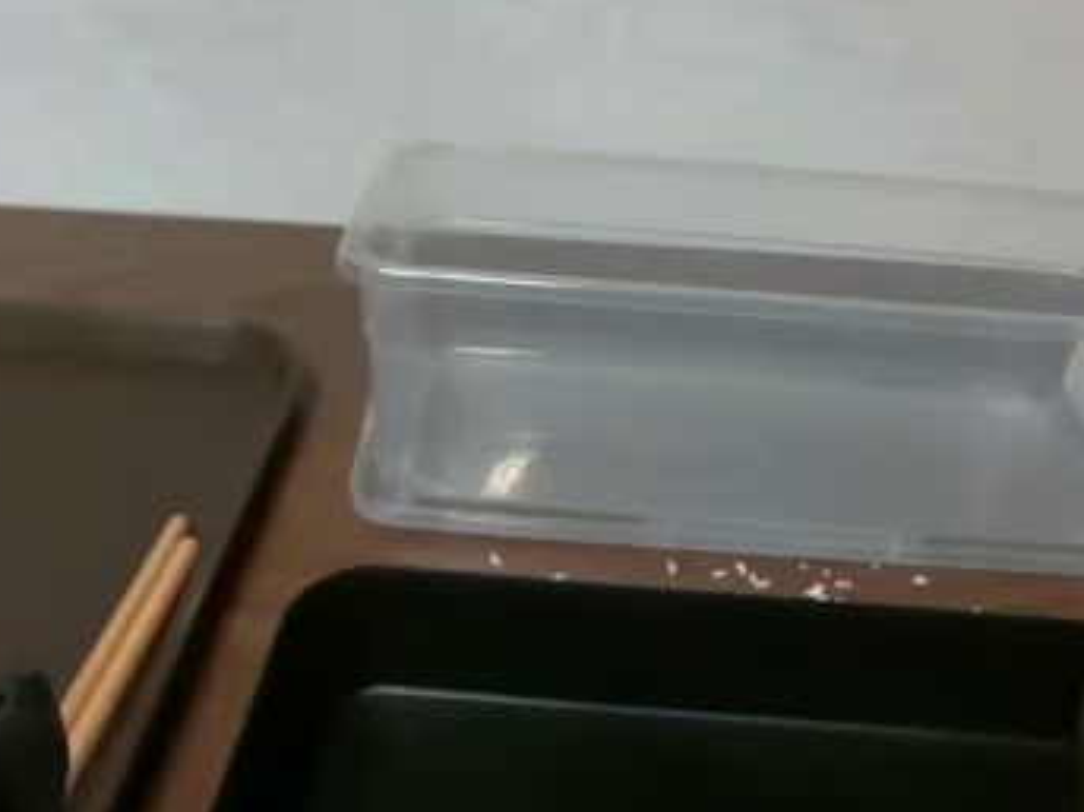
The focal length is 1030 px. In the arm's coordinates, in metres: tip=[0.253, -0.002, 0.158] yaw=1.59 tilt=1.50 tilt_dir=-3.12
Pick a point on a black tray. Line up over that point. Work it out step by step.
Black tray: pixel (560, 763)
Going straight down, the gripper lands: below the image
Gap right in the image: about 0.009 m
Gap up in the image: about 0.137 m
Image right, in the arm's axes = (cos(yaw), sin(yaw)) = (cos(1.59), sin(1.59)) = (-0.019, 1.000)
Image up, in the arm's axes = (-sin(yaw), cos(yaw)) = (-1.000, -0.019)
Move = gap right * image right + gap up * image up = 0.009 * (-0.019, 1.000) + 0.137 * (-1.000, -0.019) = (-0.137, 0.006) m
New position = tip + move = (0.253, -0.002) + (-0.137, 0.006) = (0.116, 0.004) m
Length of the move = sqrt((-0.137)^2 + 0.006^2) = 0.137 m
Lined up before the move (within 0.02 m)? 0.137 >= 0.02, so no
